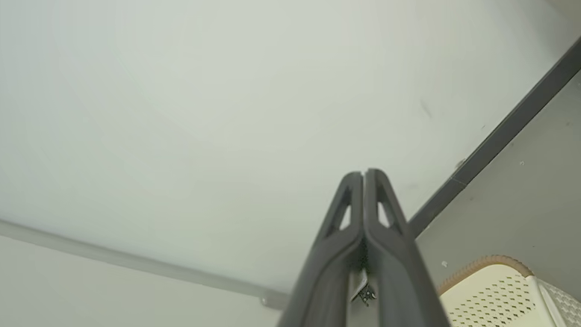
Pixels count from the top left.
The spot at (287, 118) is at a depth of 0.62 m.
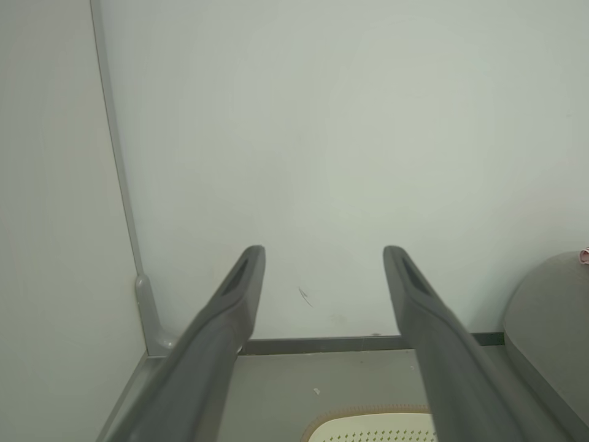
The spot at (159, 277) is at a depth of 0.64 m.
